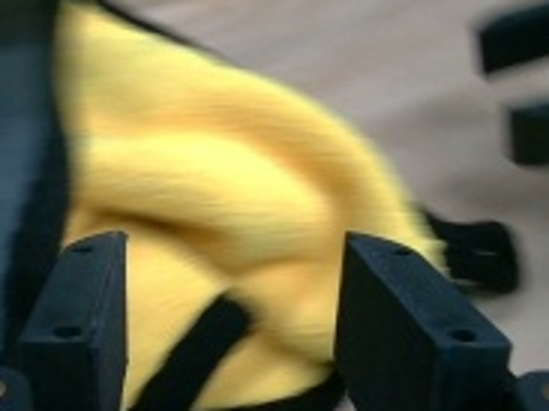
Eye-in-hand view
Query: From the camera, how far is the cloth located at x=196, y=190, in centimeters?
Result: From where the picture was taken, the cloth located at x=196, y=190 is about 16.3 centimeters away.
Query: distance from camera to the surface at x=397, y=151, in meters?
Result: The surface at x=397, y=151 lies at roughly 0.280 meters from the camera.
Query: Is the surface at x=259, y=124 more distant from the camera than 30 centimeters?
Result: no
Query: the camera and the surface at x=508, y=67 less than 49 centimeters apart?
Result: yes
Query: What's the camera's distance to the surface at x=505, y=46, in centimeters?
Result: The surface at x=505, y=46 sits 26.7 centimeters from the camera.
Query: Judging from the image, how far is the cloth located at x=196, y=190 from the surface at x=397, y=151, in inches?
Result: Taking depth into account, the cloth located at x=196, y=190 and the surface at x=397, y=151 are 5.4 inches apart.
